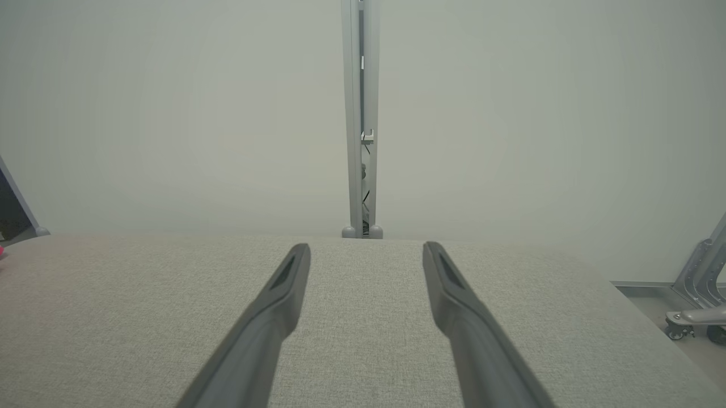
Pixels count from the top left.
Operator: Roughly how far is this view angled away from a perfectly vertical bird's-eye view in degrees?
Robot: 70
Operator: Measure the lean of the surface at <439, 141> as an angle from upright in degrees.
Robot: 3
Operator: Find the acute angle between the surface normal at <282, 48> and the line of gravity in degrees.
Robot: 88
